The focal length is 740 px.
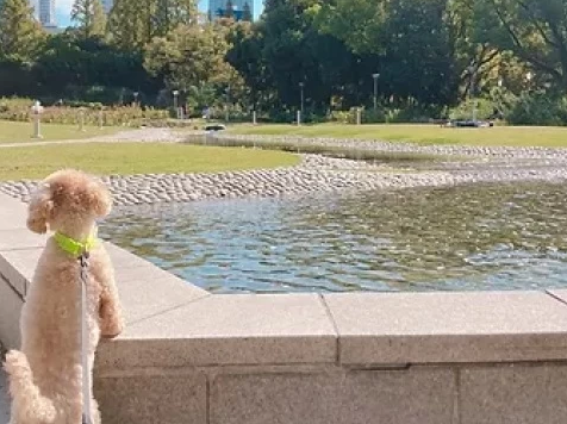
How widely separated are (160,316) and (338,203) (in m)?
8.82

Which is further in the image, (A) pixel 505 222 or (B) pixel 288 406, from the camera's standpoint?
(A) pixel 505 222

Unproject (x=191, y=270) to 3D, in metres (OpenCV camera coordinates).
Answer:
(-0.86, 0.55, 6.96)

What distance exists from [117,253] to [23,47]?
6677 centimetres

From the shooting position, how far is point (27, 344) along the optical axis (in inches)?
91.0

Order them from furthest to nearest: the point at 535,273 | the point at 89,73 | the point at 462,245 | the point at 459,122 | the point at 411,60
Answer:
the point at 89,73
the point at 411,60
the point at 459,122
the point at 462,245
the point at 535,273

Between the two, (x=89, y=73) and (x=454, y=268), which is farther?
(x=89, y=73)

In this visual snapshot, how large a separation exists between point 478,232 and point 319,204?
10.2 ft

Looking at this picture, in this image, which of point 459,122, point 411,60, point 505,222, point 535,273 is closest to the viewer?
point 535,273

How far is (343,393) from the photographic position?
8.60 ft

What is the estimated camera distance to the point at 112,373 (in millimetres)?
2586

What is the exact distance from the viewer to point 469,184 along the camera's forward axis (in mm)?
13861

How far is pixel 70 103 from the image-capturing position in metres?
60.4

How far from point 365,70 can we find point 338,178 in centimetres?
3993

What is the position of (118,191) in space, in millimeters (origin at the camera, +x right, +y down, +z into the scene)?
(-2666, -340, 11931)

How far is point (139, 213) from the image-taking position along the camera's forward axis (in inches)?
410

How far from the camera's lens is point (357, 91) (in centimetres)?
5415

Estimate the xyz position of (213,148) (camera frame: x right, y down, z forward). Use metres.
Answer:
(-2.04, -1.87, 21.59)

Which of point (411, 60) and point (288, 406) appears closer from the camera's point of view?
point (288, 406)

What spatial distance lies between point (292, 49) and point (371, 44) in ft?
21.0

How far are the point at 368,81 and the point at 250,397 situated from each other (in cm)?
5199

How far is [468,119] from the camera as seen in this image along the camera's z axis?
4227 cm

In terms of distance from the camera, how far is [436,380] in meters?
2.61
